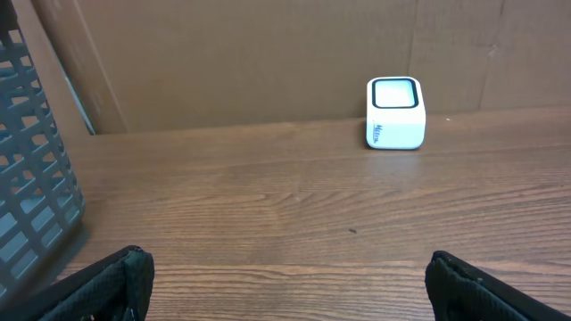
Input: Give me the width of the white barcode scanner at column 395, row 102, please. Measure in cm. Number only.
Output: 8.8
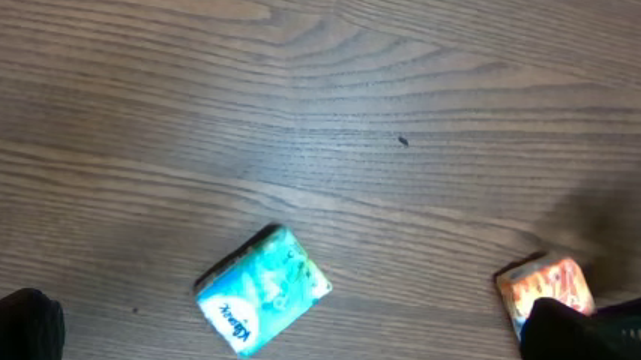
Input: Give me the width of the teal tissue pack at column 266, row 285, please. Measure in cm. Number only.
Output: 7.3
